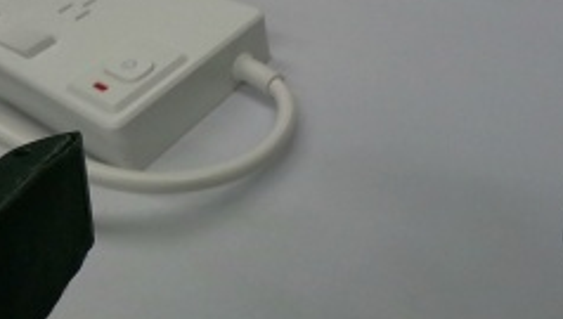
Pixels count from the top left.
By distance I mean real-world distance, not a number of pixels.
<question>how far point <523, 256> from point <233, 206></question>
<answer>9.3 cm</answer>
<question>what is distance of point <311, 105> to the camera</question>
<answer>21.0 cm</answer>
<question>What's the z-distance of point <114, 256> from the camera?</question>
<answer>16.7 cm</answer>
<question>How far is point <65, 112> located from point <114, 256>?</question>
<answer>6.0 cm</answer>
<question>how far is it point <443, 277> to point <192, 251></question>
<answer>7.7 cm</answer>
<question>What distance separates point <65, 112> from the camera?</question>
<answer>19.0 cm</answer>
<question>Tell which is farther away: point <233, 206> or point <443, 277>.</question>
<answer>point <233, 206></answer>
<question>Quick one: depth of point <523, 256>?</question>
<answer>15.7 cm</answer>
